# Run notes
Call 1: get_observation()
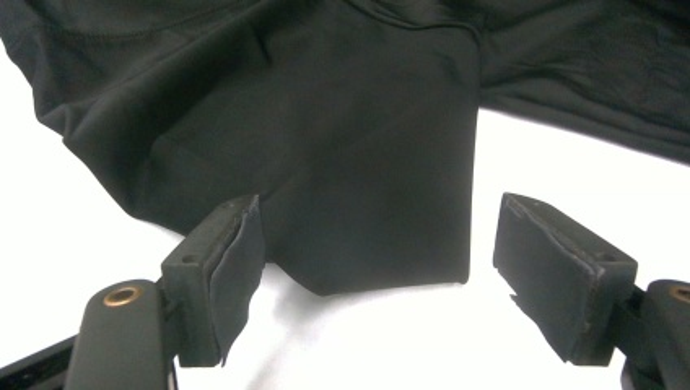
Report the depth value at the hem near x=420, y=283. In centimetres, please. ~15.0 cm
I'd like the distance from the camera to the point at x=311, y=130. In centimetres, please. ~17.2 cm
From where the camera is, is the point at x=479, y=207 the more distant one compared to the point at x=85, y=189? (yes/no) Yes
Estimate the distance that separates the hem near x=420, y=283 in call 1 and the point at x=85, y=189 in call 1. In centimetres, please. ~15.0 cm
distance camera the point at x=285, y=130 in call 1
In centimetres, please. ~16.9 cm
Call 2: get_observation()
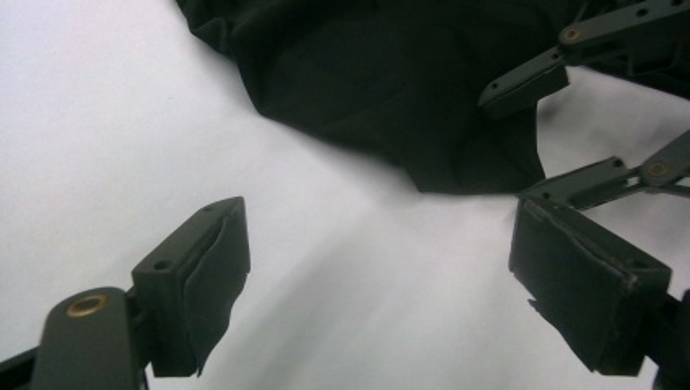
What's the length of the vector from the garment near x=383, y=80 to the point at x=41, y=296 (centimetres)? ~17.2 cm
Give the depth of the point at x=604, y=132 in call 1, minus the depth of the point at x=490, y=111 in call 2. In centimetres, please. 3.5 cm
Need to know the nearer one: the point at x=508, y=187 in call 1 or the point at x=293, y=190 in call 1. The point at x=293, y=190 in call 1
